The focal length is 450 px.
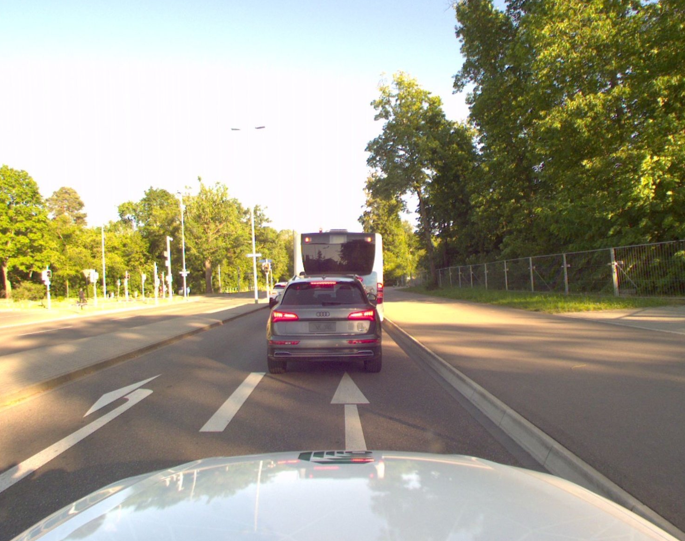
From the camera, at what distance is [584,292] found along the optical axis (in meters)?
20.4

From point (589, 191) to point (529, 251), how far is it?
548 centimetres

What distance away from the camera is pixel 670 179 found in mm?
16867

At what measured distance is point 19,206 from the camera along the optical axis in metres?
65.6

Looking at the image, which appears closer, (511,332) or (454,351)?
(454,351)

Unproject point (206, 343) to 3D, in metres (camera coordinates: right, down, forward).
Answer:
(-3.41, 1.82, 11.23)

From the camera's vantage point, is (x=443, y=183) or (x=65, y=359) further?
(x=443, y=183)

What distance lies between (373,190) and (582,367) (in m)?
38.6

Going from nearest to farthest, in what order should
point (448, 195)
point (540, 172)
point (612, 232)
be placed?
point (612, 232)
point (540, 172)
point (448, 195)

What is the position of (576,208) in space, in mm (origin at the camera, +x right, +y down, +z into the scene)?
(9744, -2541, 19287)

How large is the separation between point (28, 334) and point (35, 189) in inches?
2613

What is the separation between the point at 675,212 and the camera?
1667 cm

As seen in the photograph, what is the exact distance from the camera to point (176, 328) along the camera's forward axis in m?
14.2

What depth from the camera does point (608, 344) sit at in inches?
321

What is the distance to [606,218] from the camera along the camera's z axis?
18.9 meters

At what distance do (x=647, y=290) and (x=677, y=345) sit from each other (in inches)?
428

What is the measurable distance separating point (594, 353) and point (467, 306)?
12.3 m

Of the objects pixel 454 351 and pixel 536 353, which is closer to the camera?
pixel 536 353

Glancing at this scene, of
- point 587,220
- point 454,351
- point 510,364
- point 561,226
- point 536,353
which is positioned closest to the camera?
point 510,364

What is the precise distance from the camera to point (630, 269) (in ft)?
55.4

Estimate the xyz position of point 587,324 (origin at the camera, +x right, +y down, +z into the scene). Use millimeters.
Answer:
(5835, 1294, 10982)

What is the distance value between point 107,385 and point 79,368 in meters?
1.15

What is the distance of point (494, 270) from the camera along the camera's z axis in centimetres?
3257
